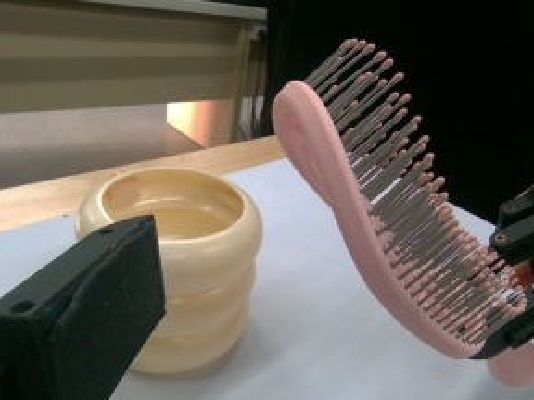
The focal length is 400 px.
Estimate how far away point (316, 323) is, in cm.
31.2
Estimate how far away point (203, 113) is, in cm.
199.3
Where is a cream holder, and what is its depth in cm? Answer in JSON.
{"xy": [203, 210], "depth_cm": 27.7}
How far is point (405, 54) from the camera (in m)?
1.184
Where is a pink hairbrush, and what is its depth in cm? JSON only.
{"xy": [440, 282], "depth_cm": 13.4}
